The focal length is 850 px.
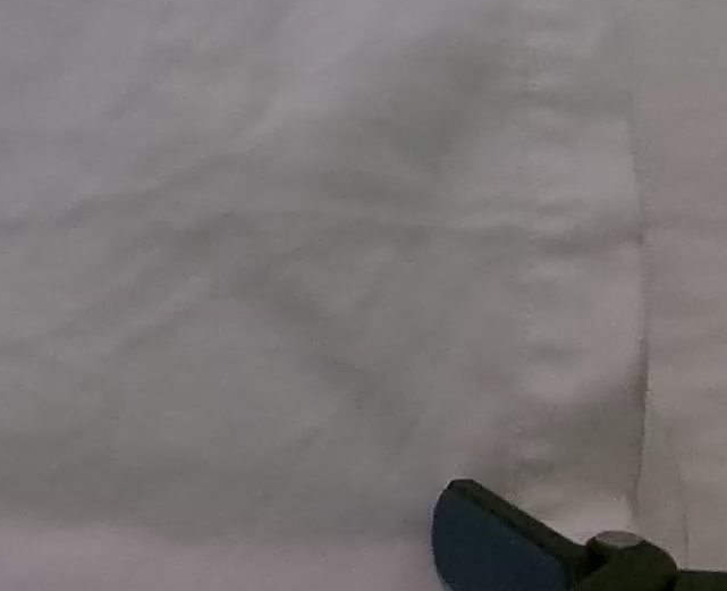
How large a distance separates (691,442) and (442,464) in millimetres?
61

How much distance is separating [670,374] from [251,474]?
0.312 ft

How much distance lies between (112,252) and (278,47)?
64 millimetres

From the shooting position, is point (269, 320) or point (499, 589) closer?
point (499, 589)

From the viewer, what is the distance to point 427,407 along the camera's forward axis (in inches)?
6.30

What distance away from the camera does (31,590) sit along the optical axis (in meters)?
0.133

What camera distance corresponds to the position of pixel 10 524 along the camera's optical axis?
137mm

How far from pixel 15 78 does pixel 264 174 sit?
0.060 meters

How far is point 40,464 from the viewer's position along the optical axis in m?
0.140

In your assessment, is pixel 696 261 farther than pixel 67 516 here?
Yes

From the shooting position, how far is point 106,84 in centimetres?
17.6

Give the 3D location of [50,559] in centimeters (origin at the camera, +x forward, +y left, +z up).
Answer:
(13.6, 5.3, -4.6)

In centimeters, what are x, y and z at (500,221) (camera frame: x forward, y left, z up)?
(18.2, -3.0, 1.6)

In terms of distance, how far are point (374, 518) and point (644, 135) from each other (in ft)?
0.396

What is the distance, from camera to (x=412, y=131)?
7.32 inches

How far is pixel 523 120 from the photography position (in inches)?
7.70

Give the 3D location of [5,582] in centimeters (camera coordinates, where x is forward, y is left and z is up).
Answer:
(13.2, 6.0, -5.0)

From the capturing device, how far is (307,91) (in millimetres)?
184

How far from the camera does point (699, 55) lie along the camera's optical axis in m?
0.228

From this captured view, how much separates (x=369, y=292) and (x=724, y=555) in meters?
0.096
